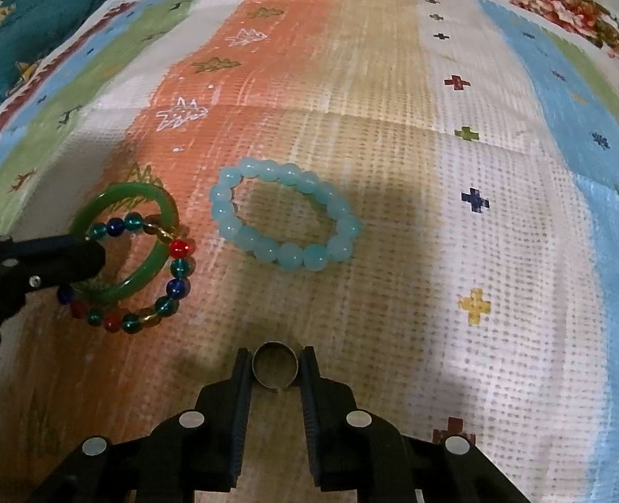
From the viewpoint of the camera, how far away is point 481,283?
0.130 meters

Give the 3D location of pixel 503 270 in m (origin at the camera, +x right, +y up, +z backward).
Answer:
(0.092, -0.006, -0.132)

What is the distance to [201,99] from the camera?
0.204 m

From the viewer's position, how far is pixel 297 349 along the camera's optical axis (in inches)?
4.79

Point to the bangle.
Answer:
[163, 214]

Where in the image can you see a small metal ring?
(274, 368)

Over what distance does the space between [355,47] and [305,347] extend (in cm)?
24.4

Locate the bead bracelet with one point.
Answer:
(177, 282)

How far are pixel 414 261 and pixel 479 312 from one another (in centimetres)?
3.7

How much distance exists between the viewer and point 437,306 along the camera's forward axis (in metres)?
0.127

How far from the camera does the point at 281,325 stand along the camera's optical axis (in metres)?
0.127

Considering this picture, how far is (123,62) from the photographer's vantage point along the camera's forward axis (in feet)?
0.859

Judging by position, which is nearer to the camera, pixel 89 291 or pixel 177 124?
pixel 89 291

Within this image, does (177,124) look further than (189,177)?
Yes

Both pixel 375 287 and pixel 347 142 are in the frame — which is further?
pixel 347 142

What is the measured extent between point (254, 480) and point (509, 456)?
10.5cm

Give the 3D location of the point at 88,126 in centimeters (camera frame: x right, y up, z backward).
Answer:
(-18.0, 11.1, -20.6)

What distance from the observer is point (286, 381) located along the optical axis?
11.6 centimetres

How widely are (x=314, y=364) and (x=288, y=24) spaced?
0.313 meters

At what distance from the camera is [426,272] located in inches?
5.28

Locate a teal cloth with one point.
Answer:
(37, 22)
